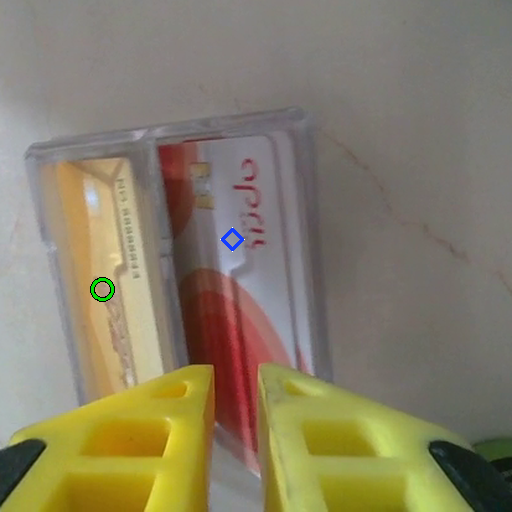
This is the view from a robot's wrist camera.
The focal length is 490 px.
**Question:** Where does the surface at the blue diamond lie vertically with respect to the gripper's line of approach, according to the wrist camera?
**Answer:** In the tool frame, the up-or-down offset from the tool line to the surface at the blue diamond is 1.6 centimeters up.

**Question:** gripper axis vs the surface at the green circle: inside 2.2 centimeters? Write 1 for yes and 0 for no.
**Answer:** 0

